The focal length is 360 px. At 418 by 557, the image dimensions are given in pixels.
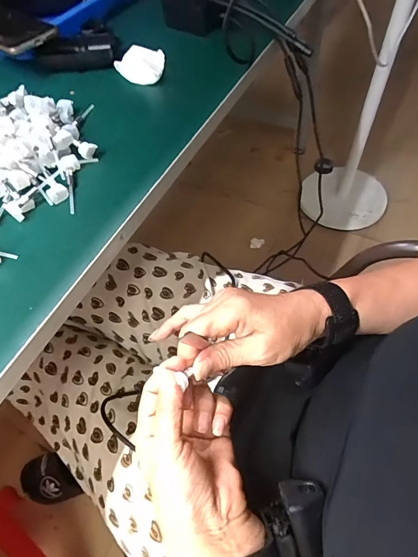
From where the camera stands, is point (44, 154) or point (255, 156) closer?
point (44, 154)

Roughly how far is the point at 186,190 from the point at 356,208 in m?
0.595

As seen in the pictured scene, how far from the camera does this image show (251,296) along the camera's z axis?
290 mm

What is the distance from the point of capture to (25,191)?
357 mm

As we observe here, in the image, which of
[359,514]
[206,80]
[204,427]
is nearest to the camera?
[359,514]

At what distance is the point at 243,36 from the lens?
45.1 cm

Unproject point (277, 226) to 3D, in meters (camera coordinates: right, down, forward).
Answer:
(0.215, -0.162, 1.121)

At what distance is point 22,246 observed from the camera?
0.336 meters

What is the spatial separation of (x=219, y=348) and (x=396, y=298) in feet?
0.547

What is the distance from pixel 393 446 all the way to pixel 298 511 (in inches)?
3.10

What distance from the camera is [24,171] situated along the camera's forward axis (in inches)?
14.12

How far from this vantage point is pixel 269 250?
45.41 inches

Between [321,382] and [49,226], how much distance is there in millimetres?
296

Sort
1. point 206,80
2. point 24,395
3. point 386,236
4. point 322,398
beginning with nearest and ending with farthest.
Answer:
point 322,398
point 206,80
point 24,395
point 386,236

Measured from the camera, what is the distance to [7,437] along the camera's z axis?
35.28 inches

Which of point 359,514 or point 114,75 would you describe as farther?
point 114,75

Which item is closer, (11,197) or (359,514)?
(359,514)

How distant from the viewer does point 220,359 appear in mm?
282

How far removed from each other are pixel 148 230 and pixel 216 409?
3.001 ft

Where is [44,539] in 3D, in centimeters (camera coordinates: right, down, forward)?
(-36.7, 58.4, 80.4)

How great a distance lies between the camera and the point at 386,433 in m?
0.249

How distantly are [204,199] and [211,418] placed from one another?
3.687 feet

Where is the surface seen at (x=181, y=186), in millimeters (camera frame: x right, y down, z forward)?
(-101, -342, 1328)
